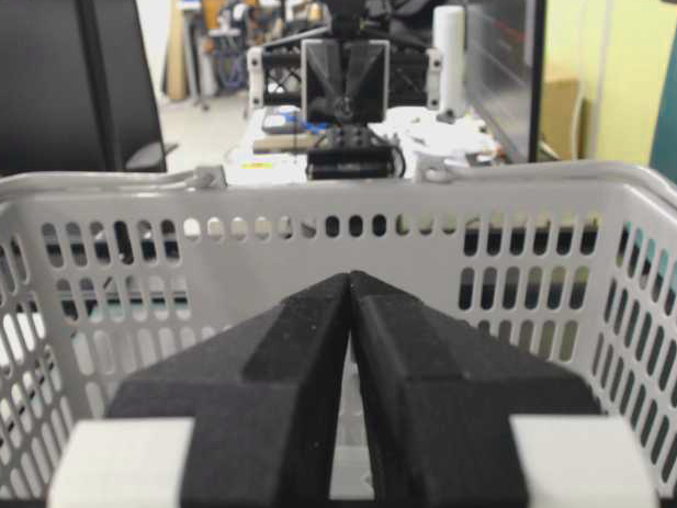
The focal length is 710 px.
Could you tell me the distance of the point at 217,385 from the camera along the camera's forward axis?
0.277 feet

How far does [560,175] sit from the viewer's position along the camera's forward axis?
1.307 ft

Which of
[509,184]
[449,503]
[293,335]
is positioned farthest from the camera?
[509,184]

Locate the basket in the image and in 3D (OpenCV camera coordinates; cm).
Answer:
(320,195), at (-1.0, -3.3, 40.6)

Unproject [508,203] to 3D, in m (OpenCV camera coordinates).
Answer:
(0.096, -0.029, 0.405)

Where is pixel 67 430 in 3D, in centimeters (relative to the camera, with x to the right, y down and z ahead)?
(-17.0, 11.1, 44.6)

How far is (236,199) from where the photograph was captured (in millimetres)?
406

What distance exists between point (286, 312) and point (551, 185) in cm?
31.1

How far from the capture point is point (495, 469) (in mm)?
74

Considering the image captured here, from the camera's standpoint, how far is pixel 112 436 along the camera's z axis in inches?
3.04

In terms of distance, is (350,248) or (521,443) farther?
(350,248)

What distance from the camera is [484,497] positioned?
6.9 cm

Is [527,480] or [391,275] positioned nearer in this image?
[527,480]

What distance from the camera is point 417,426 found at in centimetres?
7.9

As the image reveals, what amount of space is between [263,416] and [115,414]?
1.7 cm

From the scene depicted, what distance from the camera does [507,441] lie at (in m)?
0.08
